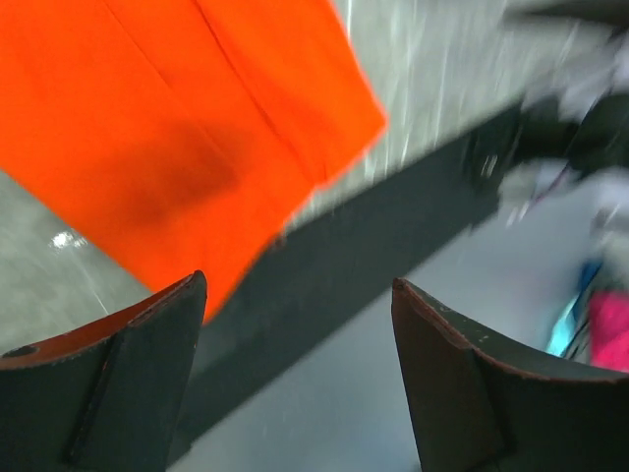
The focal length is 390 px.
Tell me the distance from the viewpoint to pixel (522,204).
approximately 0.527 meters
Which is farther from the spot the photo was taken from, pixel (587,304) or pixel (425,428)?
pixel (587,304)
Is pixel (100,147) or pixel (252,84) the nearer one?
pixel (100,147)
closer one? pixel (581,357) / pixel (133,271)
pixel (133,271)
